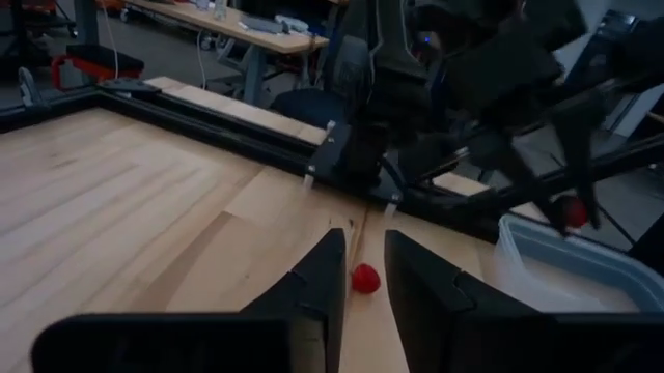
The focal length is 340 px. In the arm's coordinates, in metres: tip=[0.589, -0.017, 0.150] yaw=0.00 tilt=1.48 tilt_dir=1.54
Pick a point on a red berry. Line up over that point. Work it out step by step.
Red berry: at (365, 275)
Going straight down, the gripper lands: below the picture
Offset right in the picture ≈ 0.054 m
Offset up in the picture ≈ 0.140 m
Picture right, in the arm's axes = (cos(yaw), sin(yaw)) = (cos(0.00), sin(0.00)) = (1.000, 0.000)
Picture up, in the arm's axes = (-sin(yaw), cos(yaw)) = (0.000, 1.000)
Move = offset right · picture right + offset up · picture up = 0.054 · (1.000, 0.000) + 0.140 · (0.000, 1.000) = (0.054, 0.140) m
Goal = tip + move = (0.589, -0.017) + (0.054, 0.140) = (0.643, 0.123) m
Length of the move = √(0.054² + 0.140²) = 0.150 m
Lined up already (within 0.02 m)? 0.150 ≥ 0.02, so no
